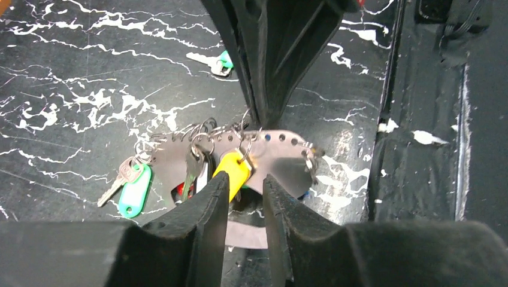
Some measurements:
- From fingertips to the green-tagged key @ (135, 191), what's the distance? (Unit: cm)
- 13.0 centimetres.
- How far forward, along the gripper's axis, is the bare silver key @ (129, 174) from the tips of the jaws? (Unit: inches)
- 1.9 inches.
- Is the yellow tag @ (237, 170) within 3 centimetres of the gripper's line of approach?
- Yes.
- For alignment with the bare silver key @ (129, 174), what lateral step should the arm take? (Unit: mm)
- 107 millimetres left.
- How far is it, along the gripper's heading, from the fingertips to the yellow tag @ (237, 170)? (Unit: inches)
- 0.5 inches.
